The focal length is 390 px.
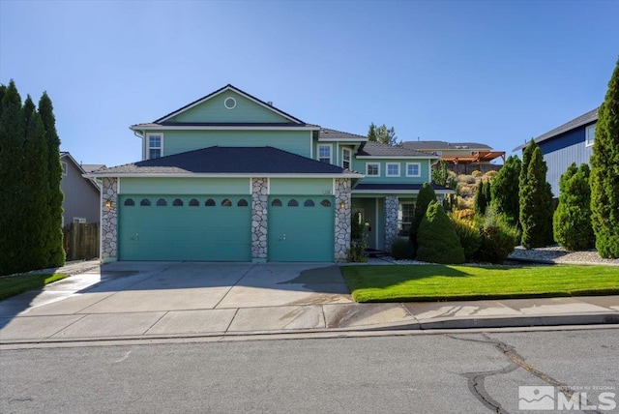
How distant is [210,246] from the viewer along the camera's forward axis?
48.7 feet

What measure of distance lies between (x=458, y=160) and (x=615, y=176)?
34450 mm

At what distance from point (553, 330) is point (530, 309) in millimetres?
895

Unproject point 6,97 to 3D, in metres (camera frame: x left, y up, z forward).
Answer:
(10.70, 3.87, 13.64)

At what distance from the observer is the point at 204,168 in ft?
49.6

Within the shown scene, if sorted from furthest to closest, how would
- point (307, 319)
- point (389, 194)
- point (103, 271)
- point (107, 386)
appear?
point (389, 194), point (103, 271), point (307, 319), point (107, 386)

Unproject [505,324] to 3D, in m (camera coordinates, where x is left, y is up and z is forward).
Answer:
(-3.31, -1.99, 6.54)

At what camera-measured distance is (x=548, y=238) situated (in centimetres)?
1959

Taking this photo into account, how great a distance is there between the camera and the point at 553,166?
28984mm

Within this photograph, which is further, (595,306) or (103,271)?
(103,271)

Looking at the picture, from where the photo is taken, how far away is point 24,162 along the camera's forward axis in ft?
43.9

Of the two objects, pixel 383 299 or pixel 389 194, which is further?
pixel 389 194

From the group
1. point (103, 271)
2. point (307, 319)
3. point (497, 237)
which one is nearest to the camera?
point (307, 319)

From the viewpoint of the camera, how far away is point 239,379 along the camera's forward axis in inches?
182

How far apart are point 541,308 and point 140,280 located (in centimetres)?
1018

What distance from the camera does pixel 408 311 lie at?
23.6ft

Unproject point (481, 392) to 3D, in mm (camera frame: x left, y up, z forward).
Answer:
(-1824, -1968, 4105)

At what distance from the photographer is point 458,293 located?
8.12m

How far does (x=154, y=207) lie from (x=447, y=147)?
168 ft

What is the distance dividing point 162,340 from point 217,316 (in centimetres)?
135

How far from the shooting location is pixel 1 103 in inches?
535

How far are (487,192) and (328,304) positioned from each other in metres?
22.5

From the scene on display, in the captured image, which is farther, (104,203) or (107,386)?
(104,203)
